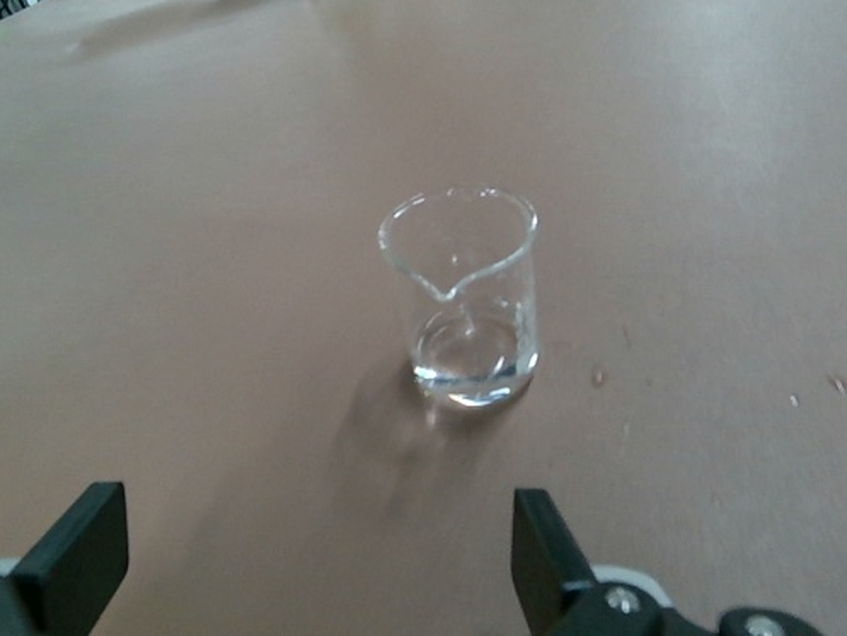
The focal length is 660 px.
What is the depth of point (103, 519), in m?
0.14
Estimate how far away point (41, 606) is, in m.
0.11
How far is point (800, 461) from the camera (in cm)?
18.3
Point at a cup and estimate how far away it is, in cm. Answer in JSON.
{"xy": [457, 244], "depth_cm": 29.0}
